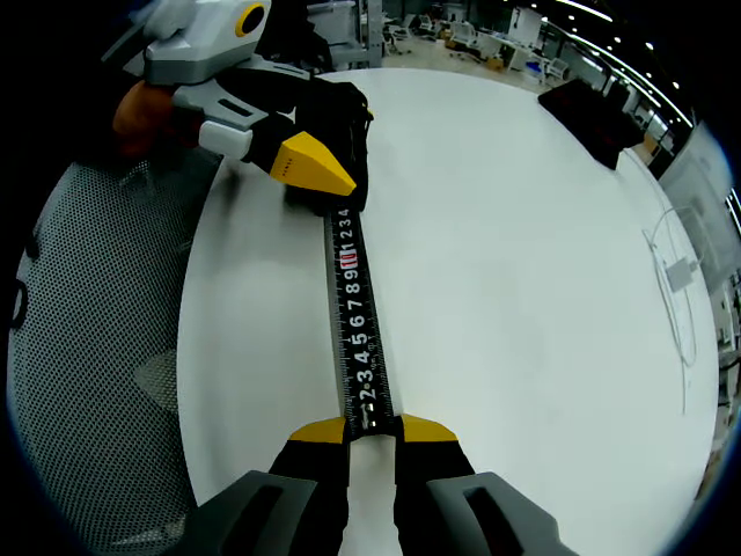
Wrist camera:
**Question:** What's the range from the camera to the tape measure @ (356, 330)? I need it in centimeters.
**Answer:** Around 12.4 centimetres

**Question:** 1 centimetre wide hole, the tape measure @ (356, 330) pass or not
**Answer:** No

